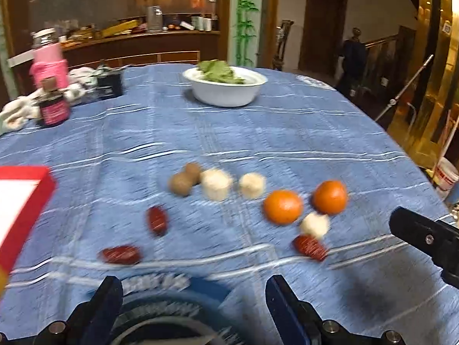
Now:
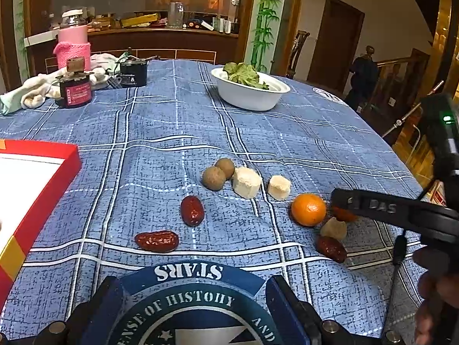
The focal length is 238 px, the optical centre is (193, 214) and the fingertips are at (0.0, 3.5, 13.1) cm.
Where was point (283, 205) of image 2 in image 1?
[255, 204]
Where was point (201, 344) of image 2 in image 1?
out of view
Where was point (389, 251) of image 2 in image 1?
[380, 242]
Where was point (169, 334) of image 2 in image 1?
out of view
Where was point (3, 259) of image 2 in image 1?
out of view
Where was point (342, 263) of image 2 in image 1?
[323, 262]
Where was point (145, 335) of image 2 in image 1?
out of view
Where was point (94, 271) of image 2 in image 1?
[62, 289]
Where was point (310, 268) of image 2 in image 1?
[285, 271]
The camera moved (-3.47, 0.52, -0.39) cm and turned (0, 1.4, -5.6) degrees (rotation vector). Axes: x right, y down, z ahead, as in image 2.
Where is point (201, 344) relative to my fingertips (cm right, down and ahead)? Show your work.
Same point in image 1: out of view, so can't triangulate
Depth by eye ≈ 13.4 cm
Right of the camera ≈ 0.5 cm
Down from the camera ≈ 8.1 cm
From the fingertips = (right, down, depth) − fingertips = (0.5, 8.1, 13.4) − (0.0, 3.5, 13.1) = (0.5, 4.6, 0.3) cm
Would closing now pinch that exact spot? no
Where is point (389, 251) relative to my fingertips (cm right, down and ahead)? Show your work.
Same point in image 1: (380, 242)
Lens distortion: too large to triangulate
Depth by eye ≈ 19.7 cm
Right of the camera ≈ 21.9 cm
Down from the camera ≈ 4.1 cm
From the fingertips = (right, down, depth) − fingertips = (21.9, 4.1, 19.7) − (0.0, 3.5, 13.1) = (21.9, 0.6, 6.6) cm
Would closing now pinch that exact spot? no
